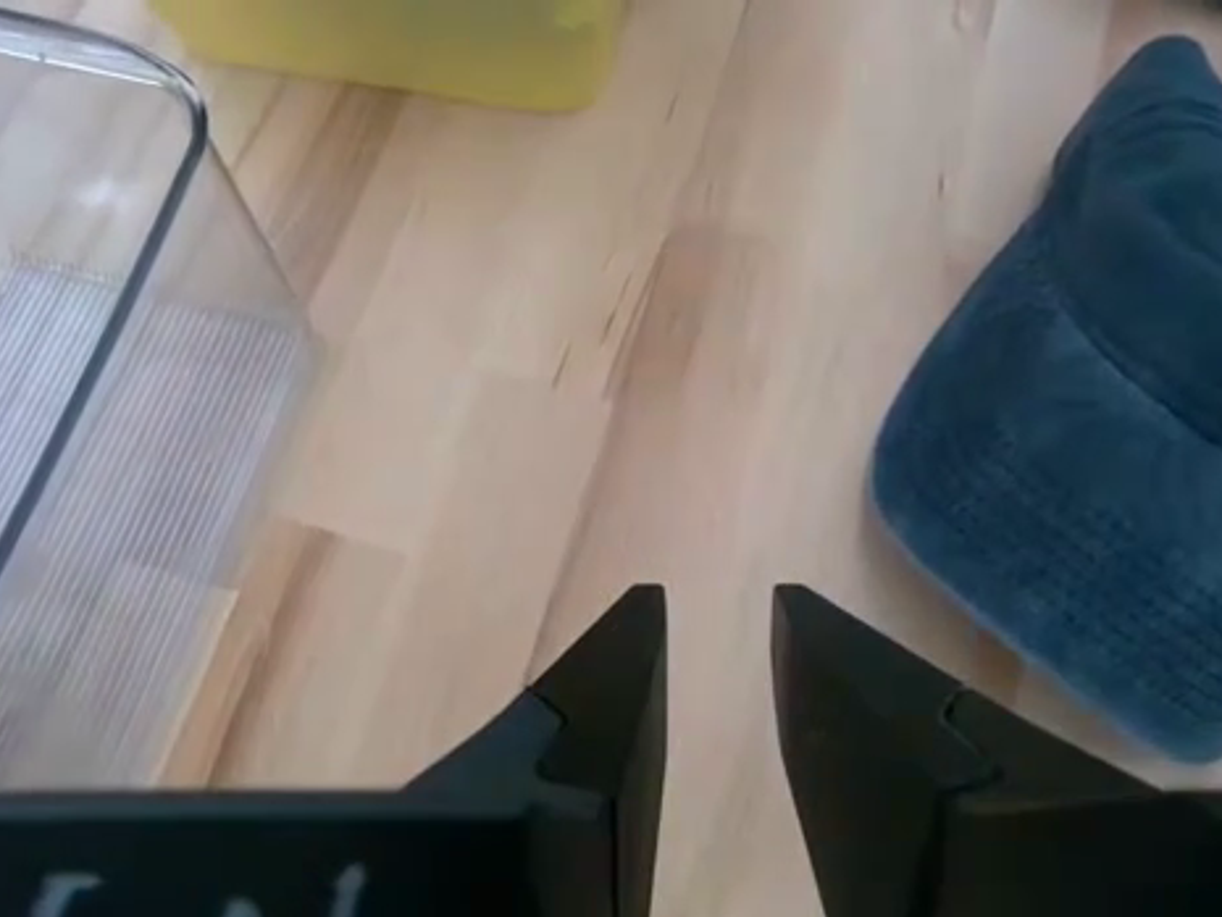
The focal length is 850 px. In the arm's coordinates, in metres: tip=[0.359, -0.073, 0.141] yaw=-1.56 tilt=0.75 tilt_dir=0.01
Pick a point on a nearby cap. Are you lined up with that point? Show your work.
Nearby cap: at (1165, 395)
Where the gripper would land if it went straight down: (682, 746)
Error right in the picture ≈ 0.130 m
Error up in the picture ≈ 0.086 m
Picture right, in the arm's axes = (cos(yaw), sin(yaw)) = (cos(-1.56), sin(-1.56)) = (0.011, -1.000)
Picture up, in the arm's axes = (-sin(yaw), cos(yaw)) = (1.000, 0.011)
Move = error right × picture right + error up × picture up = 0.130 × (0.011, -1.000) + 0.086 × (1.000, 0.011) = (0.087, -0.129) m
New position = tip + move = (0.359, -0.073) + (0.087, -0.129) = (0.446, -0.202) m
Length of the move = √(0.087² + (-0.129)²) = 0.156 m
Lined up (within 0.02 m)? 0.156 ≥ 0.02, so no
